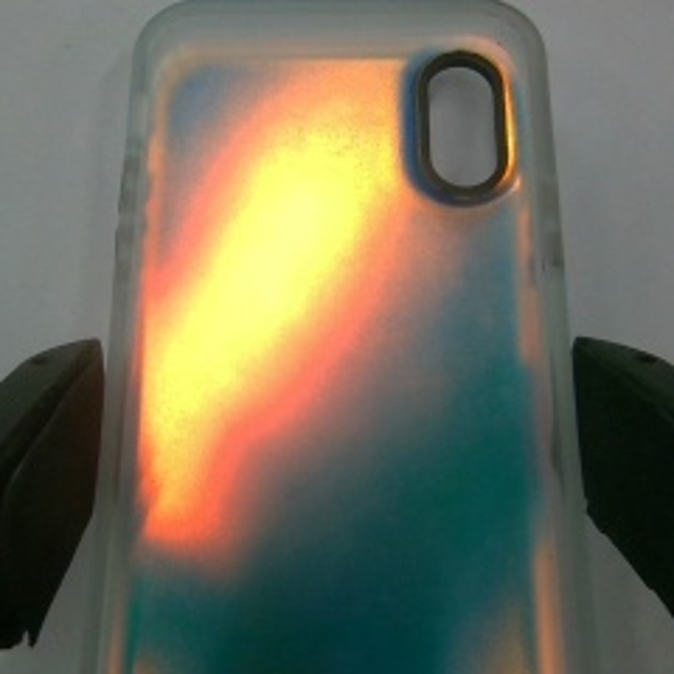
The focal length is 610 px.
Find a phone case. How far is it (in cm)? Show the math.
Pixel: (338, 464)
Edges: (113, 338), (565, 338)
Span in pixels = 565 - 113 = 452 px
Actual span ~ 6.7 cm
Distance = focal length * actual span / span in pixels = 610 * 6.7 / 452 = 9.0 cm
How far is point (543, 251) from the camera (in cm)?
9.2
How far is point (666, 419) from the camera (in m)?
0.068
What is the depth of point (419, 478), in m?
0.085
